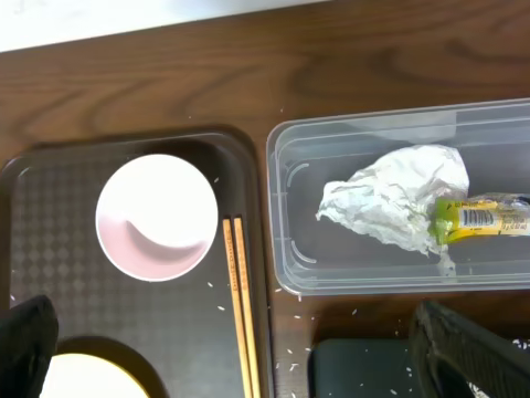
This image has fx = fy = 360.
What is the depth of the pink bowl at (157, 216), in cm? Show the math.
True size ~ 12.3 cm
Edges: (157, 155), (157, 281)
Apparent size = 281 - 155 = 126 px
Depth = focal length * true size / apparent size = 360 * 12.3 / 126 = 35.1 cm
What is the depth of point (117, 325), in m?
0.379
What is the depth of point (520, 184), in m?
0.341
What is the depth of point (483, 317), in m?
0.333
